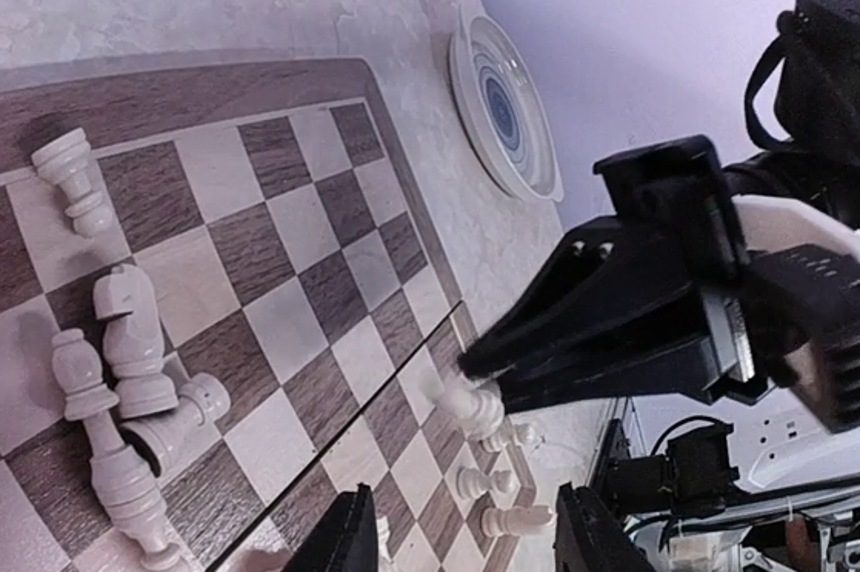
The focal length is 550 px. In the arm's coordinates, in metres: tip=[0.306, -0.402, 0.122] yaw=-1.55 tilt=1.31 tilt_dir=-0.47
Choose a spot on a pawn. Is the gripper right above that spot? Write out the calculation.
Pawn: at (62, 159)
Going straight down, the gripper lands at: (203, 508)
Gap right in the image ≈ -0.073 m
Gap up in the image ≈ 0.072 m
Image right, in the arm's axes = (cos(yaw), sin(yaw)) = (cos(-1.55), sin(-1.55)) = (0.021, -1.000)
Image up, in the arm's axes = (-sin(yaw), cos(yaw)) = (1.000, 0.021)
Move = gap right × image right + gap up × image up = -0.073 × (0.021, -1.000) + 0.072 × (1.000, 0.021) = (0.070, 0.075) m
Goal = tip + move = (0.306, -0.402) + (0.070, 0.075) = (0.376, -0.327) m
Length of the move = √(0.070² + 0.075²) = 0.103 m
Lined up (within 0.02 m)? 0.103 ≥ 0.02, so no
